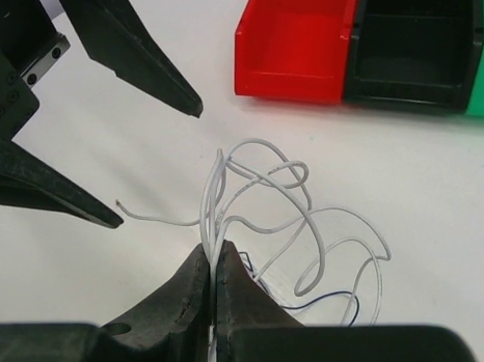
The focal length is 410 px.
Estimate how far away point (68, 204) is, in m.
0.174
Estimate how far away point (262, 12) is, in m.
0.488
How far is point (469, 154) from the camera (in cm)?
40.8
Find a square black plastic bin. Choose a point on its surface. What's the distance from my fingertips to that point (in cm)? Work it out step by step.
Where the fingertips would meet: pixel (216, 251), depth: about 14.9 cm
Square black plastic bin: pixel (419, 26), depth: about 50.0 cm
Forward = object depth - fingertip depth = 50.0 - 14.9 = 35.1 cm
Right of the fingertips: about 23.7 cm
Down from the fingertips: about -23.0 cm
Distance = sqrt(forward^2 + right^2 + down^2) = sqrt(35.1^2 + 23.7^2 + (-23.0)^2) = 48.2 cm
